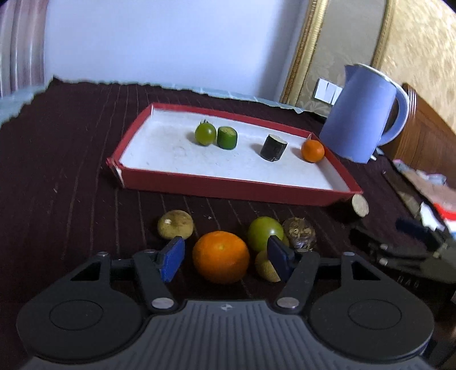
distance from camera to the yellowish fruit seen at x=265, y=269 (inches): 6
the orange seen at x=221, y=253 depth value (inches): 6
